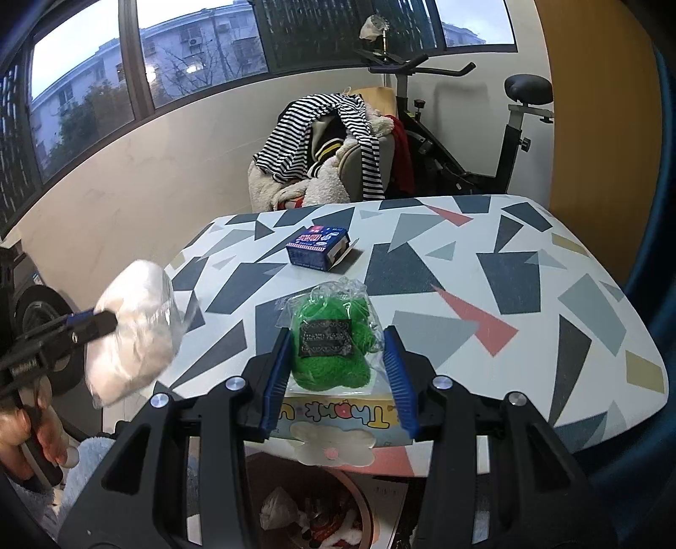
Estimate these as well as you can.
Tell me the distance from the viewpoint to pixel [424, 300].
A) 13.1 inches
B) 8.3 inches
A
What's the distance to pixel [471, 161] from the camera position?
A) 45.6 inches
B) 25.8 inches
A
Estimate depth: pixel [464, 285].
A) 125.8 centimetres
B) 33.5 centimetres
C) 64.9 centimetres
B
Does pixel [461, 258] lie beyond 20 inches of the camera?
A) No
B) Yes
A
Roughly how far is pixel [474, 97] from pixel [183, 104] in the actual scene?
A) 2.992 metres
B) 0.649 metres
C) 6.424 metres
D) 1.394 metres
D
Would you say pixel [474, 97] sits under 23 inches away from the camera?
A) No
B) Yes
A
